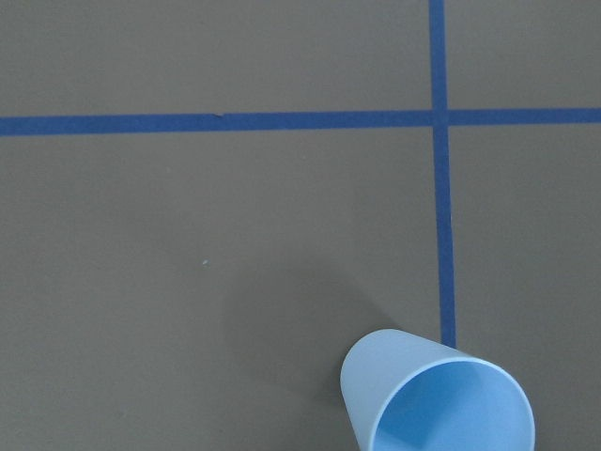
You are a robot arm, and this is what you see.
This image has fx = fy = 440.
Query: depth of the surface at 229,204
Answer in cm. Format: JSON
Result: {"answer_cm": 25.1}
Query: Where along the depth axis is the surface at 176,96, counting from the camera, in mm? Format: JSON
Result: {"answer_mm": 244}
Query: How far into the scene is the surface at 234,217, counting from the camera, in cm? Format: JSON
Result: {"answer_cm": 25.2}
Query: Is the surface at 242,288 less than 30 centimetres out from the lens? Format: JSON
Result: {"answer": true}
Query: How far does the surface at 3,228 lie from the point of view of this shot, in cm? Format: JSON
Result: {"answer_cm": 23.1}
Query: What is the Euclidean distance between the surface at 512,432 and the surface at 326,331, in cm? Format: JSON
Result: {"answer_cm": 10.9}
